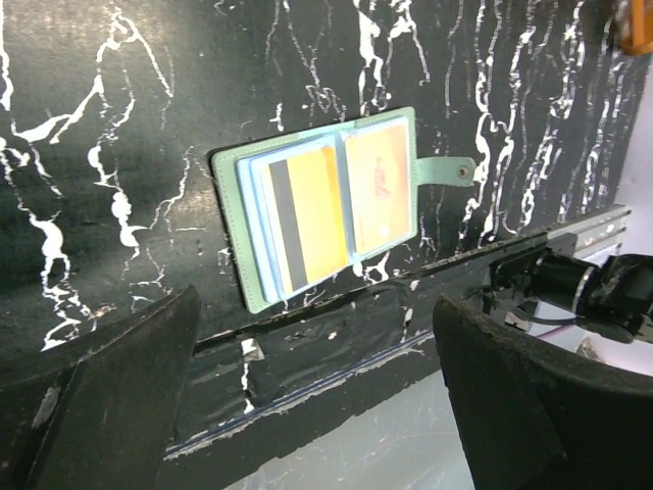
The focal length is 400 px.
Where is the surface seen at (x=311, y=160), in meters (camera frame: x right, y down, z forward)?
(-0.005, -0.054, 0.248)

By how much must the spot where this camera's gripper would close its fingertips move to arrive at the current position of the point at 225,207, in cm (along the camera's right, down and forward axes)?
(-5.1, -4.2, 7.8)

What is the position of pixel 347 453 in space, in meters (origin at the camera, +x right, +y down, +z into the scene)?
(0.027, 0.195, 0.377)

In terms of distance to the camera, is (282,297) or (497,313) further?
(497,313)

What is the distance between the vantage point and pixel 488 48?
13.11 inches

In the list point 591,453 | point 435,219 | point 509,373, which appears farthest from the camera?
point 435,219

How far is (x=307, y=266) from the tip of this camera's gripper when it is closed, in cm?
11.9

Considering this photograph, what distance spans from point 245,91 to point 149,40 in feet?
0.174

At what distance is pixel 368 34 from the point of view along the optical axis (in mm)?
258

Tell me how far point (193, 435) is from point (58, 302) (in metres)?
0.131

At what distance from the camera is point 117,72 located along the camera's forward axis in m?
0.182

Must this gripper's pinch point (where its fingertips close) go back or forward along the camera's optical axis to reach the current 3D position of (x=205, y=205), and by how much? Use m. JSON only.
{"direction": "forward", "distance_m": 0.076}

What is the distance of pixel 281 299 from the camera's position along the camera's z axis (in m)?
0.263

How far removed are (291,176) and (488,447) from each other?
181 mm

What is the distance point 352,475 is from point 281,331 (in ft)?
0.669

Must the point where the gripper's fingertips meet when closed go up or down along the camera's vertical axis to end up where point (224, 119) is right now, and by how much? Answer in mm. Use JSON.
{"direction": "up", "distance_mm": 89}

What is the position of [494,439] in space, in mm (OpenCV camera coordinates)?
(42, 46, 95)

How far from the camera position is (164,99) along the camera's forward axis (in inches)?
7.77

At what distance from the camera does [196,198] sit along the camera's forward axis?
22.1cm

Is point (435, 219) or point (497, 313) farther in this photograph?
point (497, 313)

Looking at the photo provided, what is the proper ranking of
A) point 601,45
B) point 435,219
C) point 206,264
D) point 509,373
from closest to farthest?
point 509,373 → point 206,264 → point 435,219 → point 601,45

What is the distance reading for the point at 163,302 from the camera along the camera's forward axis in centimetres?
12.5

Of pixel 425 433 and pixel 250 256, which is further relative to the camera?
pixel 425 433

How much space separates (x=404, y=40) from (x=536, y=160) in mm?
241

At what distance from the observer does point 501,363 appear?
3.61 inches

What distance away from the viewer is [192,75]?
20.2 centimetres

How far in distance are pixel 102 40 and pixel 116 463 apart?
0.173 meters
